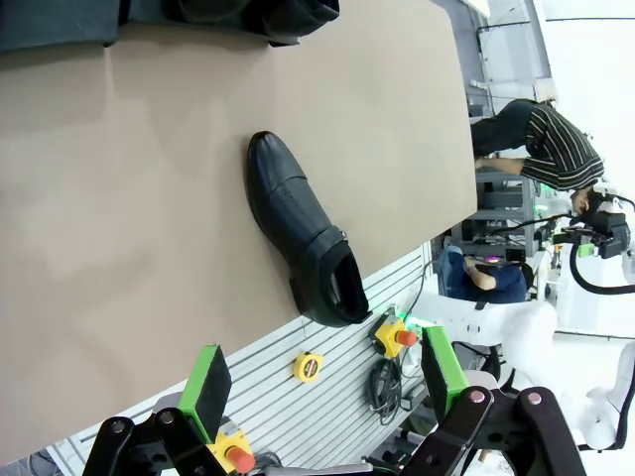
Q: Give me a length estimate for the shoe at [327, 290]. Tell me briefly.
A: About 26.1 centimeters, I think.
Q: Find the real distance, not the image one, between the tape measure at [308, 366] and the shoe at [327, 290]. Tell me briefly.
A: About 33.0 centimeters apart.
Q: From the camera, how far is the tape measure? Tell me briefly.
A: The camera is 70.0 centimeters from the tape measure.
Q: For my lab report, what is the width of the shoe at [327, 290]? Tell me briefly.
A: 7.4 centimeters wide.
